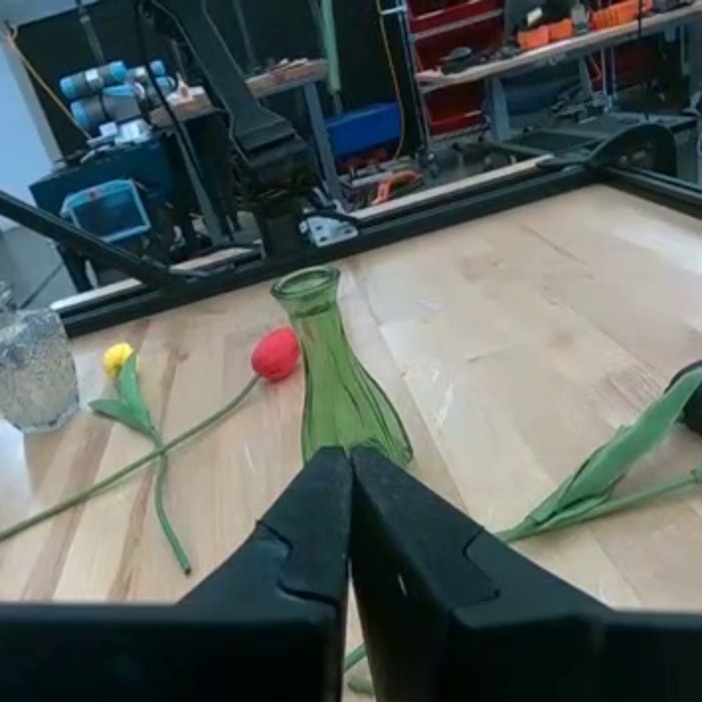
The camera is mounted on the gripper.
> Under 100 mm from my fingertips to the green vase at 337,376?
Nope.
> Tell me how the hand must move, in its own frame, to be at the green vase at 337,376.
Right: 12 mm, down: 72 mm and forward: 217 mm.
